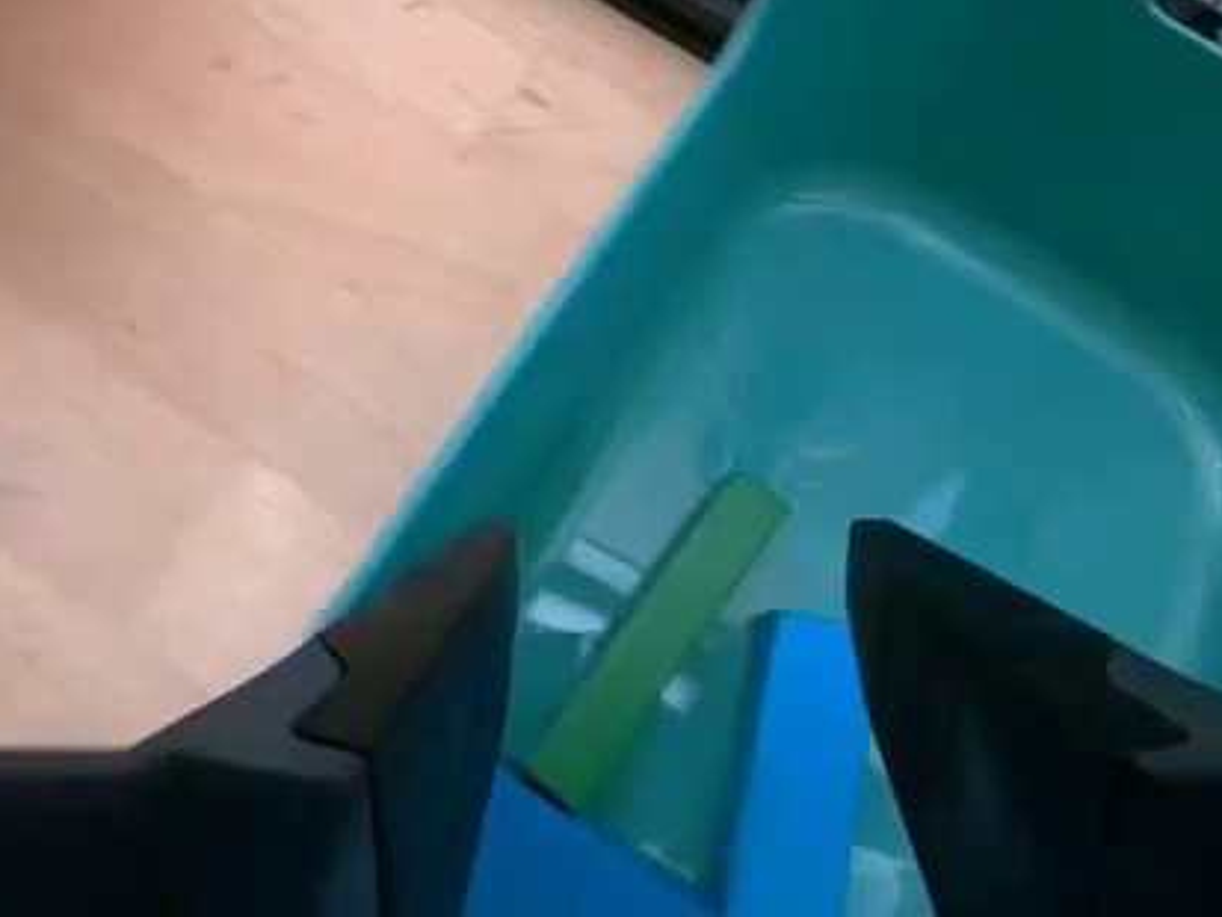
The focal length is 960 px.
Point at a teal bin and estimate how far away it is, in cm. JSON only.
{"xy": [974, 238], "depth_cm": 25.2}
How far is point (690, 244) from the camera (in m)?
0.22
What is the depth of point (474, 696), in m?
0.08
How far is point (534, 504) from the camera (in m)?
0.22
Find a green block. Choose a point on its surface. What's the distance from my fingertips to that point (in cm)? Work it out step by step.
Where the fingertips would meet: pixel (685, 551), depth ~ 10.9 cm
Green block: pixel (658, 637), depth ~ 20.7 cm
Forward = object depth - fingertip depth = 20.7 - 10.9 = 9.8 cm
Right of the fingertips ~ 0.4 cm
Down from the fingertips ~ 3.5 cm
Straight-line distance = sqrt(forward**2 + right**2 + down**2) = sqrt(9.8**2 + 0.4**2 + 3.5**2) = 10.4 cm
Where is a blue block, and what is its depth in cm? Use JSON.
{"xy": [806, 738], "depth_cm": 19.4}
